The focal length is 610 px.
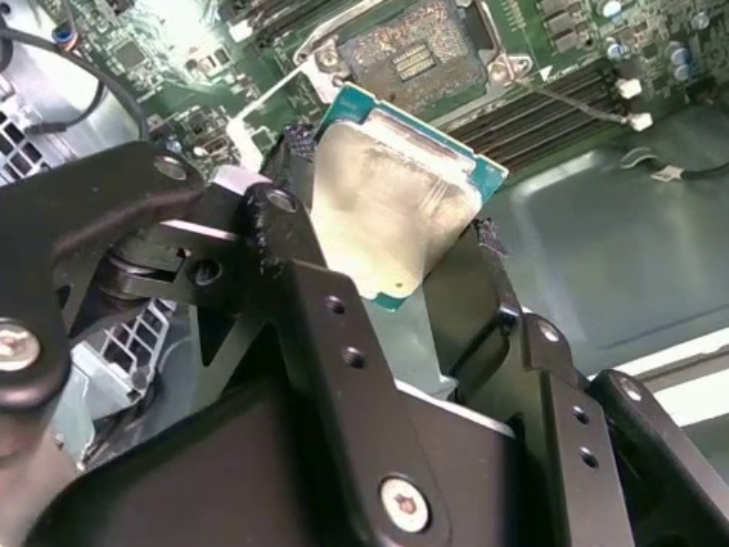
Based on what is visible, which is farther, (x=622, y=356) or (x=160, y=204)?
(x=622, y=356)

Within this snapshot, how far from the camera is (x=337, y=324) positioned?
8.4 cm

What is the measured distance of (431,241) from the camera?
0.499 ft

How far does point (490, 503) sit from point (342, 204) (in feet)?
0.27

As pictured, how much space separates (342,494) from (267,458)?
0.035 ft

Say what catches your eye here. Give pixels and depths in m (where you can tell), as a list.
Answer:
- thin wire lever (572, 103)
- cpu (391, 198): 0.144 m

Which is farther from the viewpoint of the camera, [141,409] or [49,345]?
[141,409]

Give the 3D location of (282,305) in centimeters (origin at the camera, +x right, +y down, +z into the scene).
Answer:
(-1.2, 0.5, 8.7)

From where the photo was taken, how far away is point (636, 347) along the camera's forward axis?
22.8 cm

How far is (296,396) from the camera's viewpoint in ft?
0.25

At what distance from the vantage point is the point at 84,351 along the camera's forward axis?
310 mm

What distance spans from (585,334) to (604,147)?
0.13 meters

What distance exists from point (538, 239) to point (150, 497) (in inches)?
10.77

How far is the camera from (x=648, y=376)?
0.724ft

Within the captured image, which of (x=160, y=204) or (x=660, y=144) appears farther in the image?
(x=660, y=144)

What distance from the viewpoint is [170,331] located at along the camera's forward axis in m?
0.40

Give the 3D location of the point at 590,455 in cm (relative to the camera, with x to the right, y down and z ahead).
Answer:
(3.2, 2.6, 8.9)

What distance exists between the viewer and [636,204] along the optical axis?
0.29 meters
